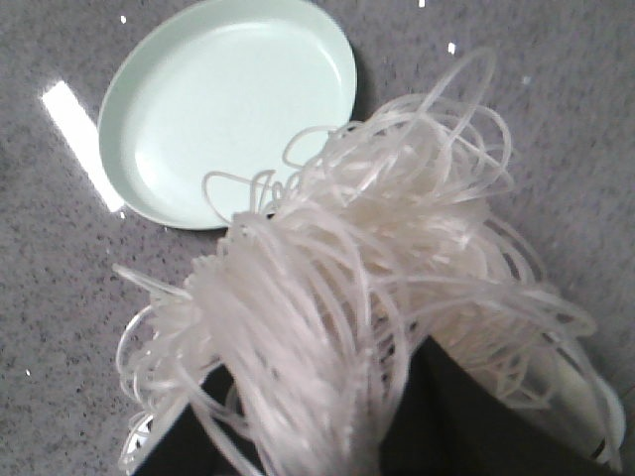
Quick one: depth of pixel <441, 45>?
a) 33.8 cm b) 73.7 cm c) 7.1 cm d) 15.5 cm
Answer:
a) 33.8 cm
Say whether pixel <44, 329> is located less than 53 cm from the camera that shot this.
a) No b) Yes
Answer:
b) Yes
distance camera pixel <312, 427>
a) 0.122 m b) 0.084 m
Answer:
b) 0.084 m
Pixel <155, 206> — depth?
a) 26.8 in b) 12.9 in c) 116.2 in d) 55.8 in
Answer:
b) 12.9 in
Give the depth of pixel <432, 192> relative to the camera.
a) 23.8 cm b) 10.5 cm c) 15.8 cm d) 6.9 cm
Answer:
c) 15.8 cm
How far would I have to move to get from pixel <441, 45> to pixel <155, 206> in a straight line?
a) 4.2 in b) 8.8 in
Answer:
b) 8.8 in
